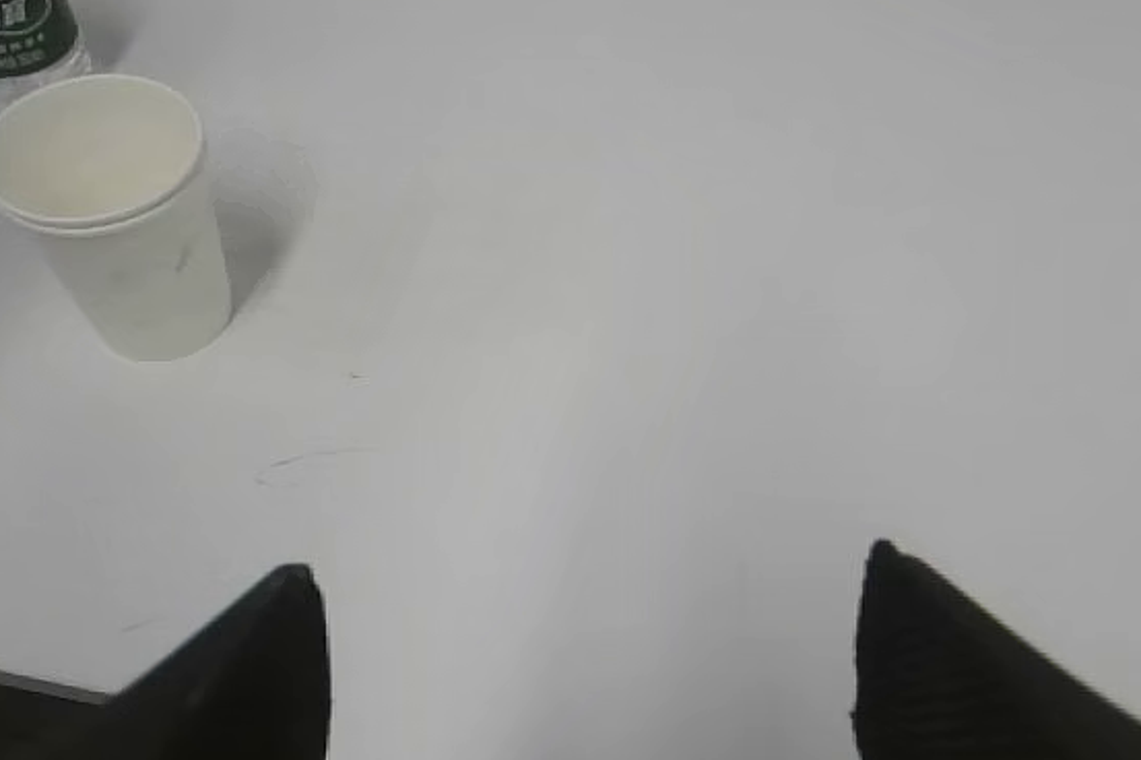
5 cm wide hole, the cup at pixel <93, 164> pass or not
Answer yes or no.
No
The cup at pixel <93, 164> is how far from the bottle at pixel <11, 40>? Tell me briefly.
The distance from the bottle at pixel <11, 40> to the cup at pixel <93, 164> is 10.8 cm.
